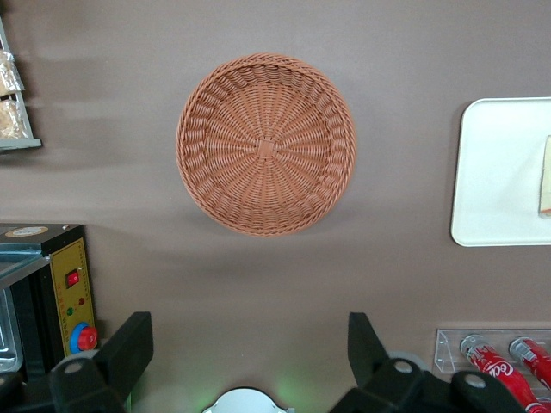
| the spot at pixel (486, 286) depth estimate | 65.1 cm |
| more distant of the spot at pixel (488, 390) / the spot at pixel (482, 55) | the spot at pixel (482, 55) |
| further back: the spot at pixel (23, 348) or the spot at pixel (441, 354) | the spot at pixel (441, 354) |
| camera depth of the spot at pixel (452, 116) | 57.8 cm |
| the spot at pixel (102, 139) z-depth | 59.8 cm |
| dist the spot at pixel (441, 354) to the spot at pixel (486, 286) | 16.6 cm |
